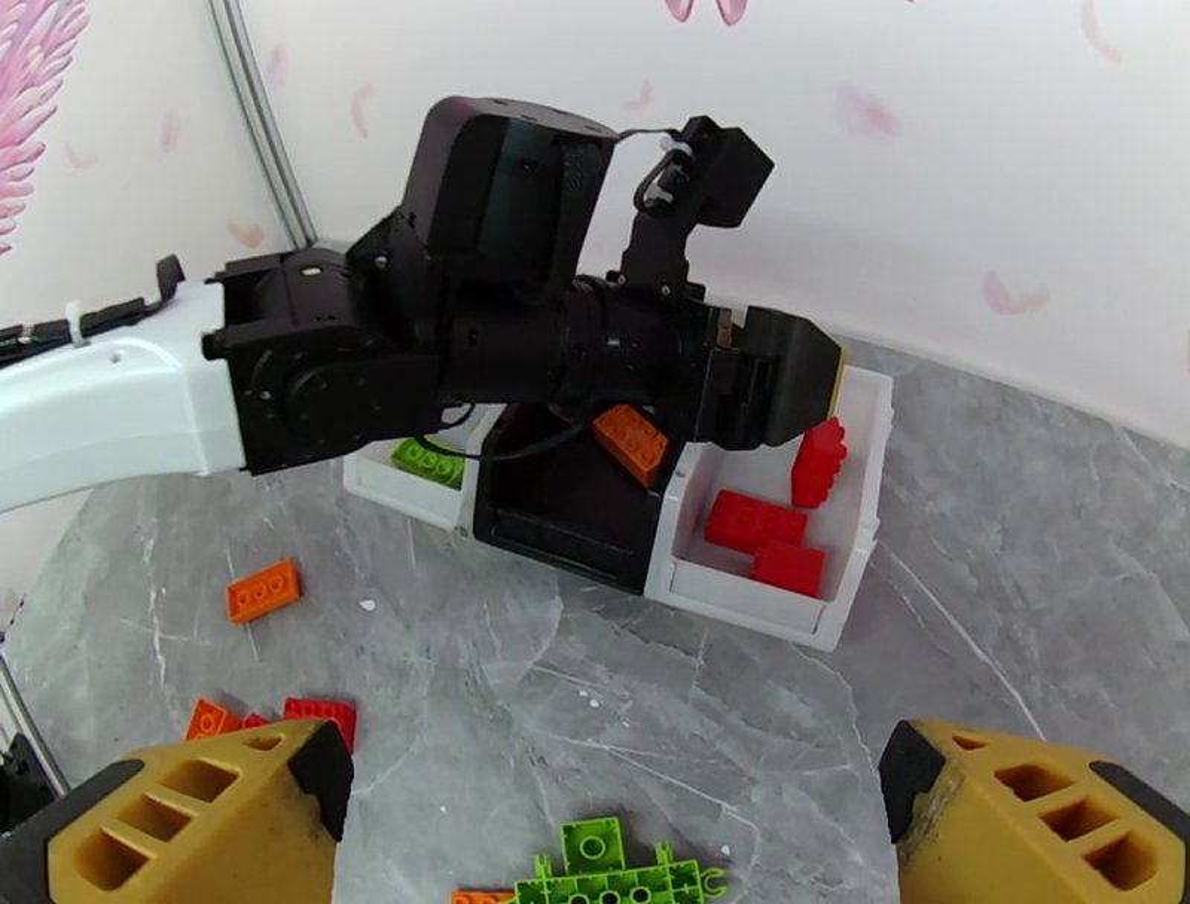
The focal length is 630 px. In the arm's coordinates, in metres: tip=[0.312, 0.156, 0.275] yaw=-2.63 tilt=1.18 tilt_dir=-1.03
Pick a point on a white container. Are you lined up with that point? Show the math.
White container: at (696, 576)
Spot straight below the gripper: (655, 852)
Gap right in the image ≈ 0.030 m
Gap up in the image ≈ 0.158 m
Image right, in the arm's axes = (cos(yaw), sin(yaw)) = (cos(-2.63), sin(-2.63)) = (-0.872, -0.490)
Image up, in the arm's axes = (-sin(yaw), cos(yaw)) = (0.490, -0.872)
Move = gap right × image right + gap up × image up = 0.030 × (-0.872, -0.490) + 0.158 × (0.490, -0.872) = (0.051, -0.152) m
Goal = tip + move = (0.312, 0.156) + (0.051, -0.152) = (0.363, 0.004) m
Length of the move = √(0.051² + (-0.152)²) = 0.160 m
Lined up (within 0.02 m)? 0.160 ≥ 0.02, so no
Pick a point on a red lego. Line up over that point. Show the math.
Red lego: at (741, 522)
Spot straight below the gripper: (655, 852)
Gap right in the image ≈ 0.064 m
Gap up in the image ≈ 0.205 m
Image right, in the arm's axes = (cos(yaw), sin(yaw)) = (cos(-2.63), sin(-2.63)) = (-0.872, -0.490)
Image up, in the arm's axes = (-sin(yaw), cos(yaw)) = (0.490, -0.872)
Move = gap right × image right + gap up × image up = 0.064 × (-0.872, -0.490) + 0.205 × (0.490, -0.872) = (0.045, -0.210) m
Goal = tip + move = (0.312, 0.156) + (0.045, -0.210) = (0.357, -0.054) m
Length of the move = √(0.045² + (-0.210)²) = 0.215 m
Lined up to begin with (within 0.02 m)? 0.215 ≥ 0.02, so no
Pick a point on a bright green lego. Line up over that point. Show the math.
Bright green lego: at (597, 877)
Spot straight below the gripper: (655, 852)
Gap right in the image ≈ -0.031 m
Gap up in the image ≈ -0.014 m
Image right, in the arm's axes = (cos(yaw), sin(yaw)) = (cos(-2.63), sin(-2.63)) = (-0.872, -0.490)
Image up, in the arm's axes = (-sin(yaw), cos(yaw)) = (0.490, -0.872)
Move = gap right × image right + gap up × image up = -0.031 × (-0.872, -0.490) + (-0.014) × (0.490, -0.872) = (0.020, 0.027) m
Goal = tip + move = (0.312, 0.156) + (0.020, 0.027) = (0.332, 0.183) m
Length of the move = √(0.020² + 0.027²) = 0.034 m
Lined up to begin with (within 0.02 m)? 0.034 ≥ 0.02, so no
